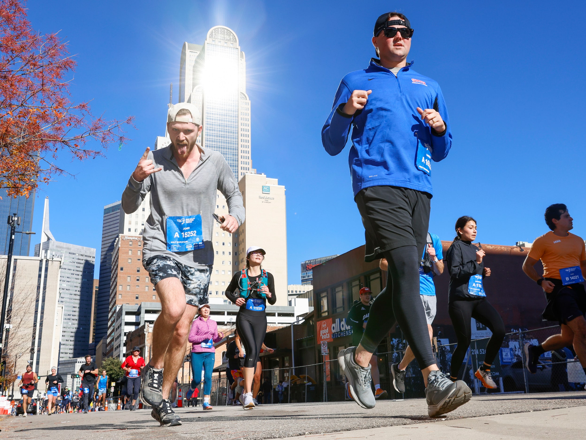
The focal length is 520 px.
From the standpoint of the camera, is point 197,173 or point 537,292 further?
point 537,292

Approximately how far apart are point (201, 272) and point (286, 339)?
41.7 meters

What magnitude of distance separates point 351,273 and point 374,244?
3151 cm

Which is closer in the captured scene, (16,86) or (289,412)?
(289,412)

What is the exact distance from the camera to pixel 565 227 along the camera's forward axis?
6.08 meters

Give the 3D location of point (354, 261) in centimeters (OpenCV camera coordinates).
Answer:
(402, 273, 3391)

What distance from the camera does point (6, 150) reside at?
9757mm

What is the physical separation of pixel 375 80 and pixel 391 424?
2.12 m

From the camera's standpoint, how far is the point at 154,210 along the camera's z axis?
392 centimetres

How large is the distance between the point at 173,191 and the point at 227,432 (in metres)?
1.94

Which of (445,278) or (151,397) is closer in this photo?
(151,397)

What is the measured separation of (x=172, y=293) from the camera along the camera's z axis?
11.5ft

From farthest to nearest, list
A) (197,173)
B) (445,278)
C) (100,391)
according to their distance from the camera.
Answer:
1. (445,278)
2. (100,391)
3. (197,173)

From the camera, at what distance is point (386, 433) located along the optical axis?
218cm

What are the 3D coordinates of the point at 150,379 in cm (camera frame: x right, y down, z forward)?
(-97, 108, 352)

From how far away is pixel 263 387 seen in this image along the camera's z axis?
2954 centimetres

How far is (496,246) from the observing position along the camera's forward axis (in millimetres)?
34125

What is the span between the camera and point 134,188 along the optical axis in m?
3.76

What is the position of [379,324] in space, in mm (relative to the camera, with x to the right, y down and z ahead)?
(557, 672, 3313)

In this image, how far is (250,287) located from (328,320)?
31135mm

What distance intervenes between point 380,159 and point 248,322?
394 cm

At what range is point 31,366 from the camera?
21655 millimetres

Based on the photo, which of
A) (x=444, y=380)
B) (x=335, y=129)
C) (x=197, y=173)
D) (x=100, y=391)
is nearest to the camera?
(x=444, y=380)
